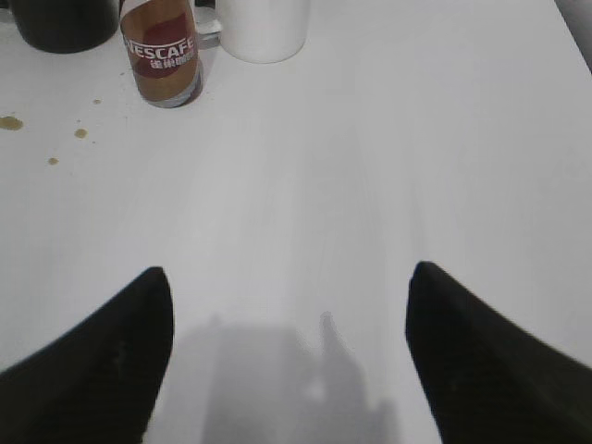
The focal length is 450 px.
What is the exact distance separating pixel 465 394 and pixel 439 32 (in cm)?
44.7

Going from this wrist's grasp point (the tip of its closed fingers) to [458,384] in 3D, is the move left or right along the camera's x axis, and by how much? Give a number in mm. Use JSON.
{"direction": "right", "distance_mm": 34}

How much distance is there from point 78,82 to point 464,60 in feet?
1.168

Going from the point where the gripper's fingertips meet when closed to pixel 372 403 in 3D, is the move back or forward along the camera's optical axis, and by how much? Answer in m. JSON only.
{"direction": "forward", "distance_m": 0.134}

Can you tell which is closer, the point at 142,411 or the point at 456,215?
the point at 142,411

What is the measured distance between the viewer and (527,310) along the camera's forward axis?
0.965ft

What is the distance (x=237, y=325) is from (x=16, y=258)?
15.1 centimetres

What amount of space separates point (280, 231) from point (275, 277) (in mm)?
35

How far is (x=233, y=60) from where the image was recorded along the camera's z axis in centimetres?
42.5

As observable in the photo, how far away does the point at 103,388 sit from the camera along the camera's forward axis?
0.256 feet

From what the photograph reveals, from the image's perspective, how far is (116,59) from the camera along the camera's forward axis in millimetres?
416

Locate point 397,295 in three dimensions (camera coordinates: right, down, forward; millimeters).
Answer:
(64, 59, 295)

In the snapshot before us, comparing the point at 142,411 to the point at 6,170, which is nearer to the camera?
the point at 142,411

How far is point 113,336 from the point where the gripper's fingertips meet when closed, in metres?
0.049

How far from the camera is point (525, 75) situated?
43.3cm

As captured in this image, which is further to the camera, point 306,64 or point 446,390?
point 306,64

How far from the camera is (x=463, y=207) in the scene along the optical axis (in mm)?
339

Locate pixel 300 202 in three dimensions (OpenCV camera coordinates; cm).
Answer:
(0.2, -0.2, 33.3)

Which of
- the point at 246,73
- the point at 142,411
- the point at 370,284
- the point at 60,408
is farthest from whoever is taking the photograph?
the point at 246,73

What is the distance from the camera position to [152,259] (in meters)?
0.300

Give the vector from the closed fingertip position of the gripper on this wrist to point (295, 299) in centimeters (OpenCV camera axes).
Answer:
(0.0, 3.5, 16.8)

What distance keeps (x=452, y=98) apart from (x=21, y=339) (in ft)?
1.228

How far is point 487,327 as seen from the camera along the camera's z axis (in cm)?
8.7

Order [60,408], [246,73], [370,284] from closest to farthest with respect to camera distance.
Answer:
[60,408], [370,284], [246,73]

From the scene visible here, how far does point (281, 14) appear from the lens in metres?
0.385

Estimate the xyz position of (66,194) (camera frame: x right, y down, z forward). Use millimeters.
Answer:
(-165, -7, 326)

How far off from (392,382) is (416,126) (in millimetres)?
214
